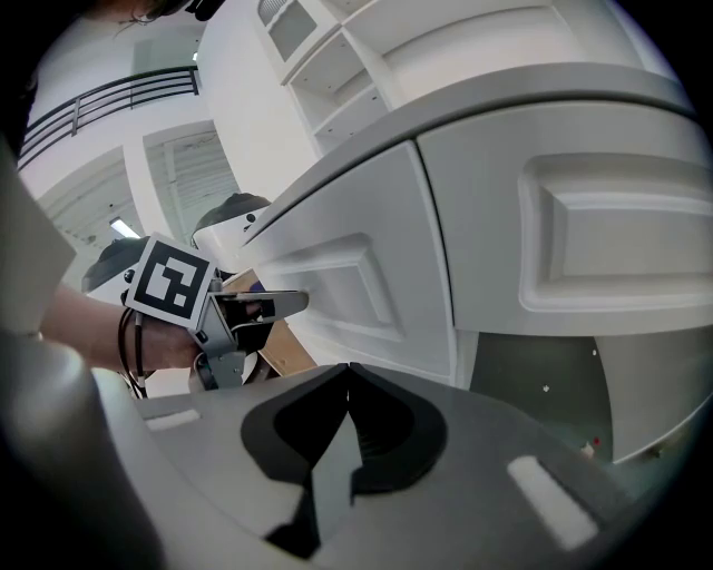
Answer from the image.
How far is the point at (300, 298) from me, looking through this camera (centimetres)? Seen from the camera, the point at (300, 298) lies at a depth of 20.8 cm.
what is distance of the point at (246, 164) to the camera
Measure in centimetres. The range from the camera to the point at (246, 164) is 107.8 cm.
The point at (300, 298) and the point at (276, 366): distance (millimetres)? The 3D distance between the point at (300, 298) and the point at (276, 366) comes to 591 mm.
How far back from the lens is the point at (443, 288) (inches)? The range from the camera to the point at (443, 288) is 4.5 in.
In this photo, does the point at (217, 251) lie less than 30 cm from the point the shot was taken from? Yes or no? no
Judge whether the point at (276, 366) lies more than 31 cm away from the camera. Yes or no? yes
